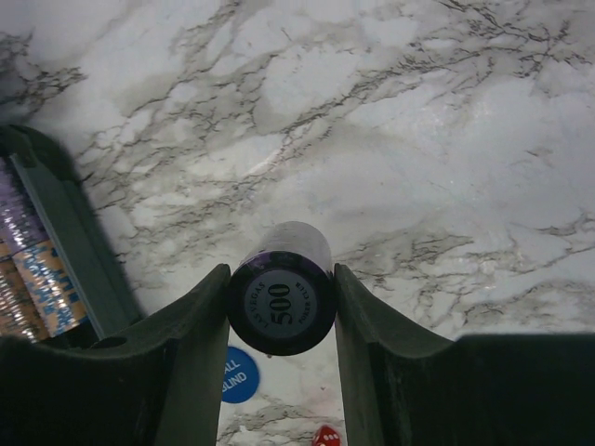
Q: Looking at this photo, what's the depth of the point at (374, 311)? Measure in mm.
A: 93
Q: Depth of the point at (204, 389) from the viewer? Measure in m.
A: 0.099
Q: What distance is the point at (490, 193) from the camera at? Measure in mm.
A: 234
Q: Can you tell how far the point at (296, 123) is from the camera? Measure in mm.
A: 252
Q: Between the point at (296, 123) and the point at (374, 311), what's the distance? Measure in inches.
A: 7.3
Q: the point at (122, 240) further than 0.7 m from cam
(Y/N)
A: N
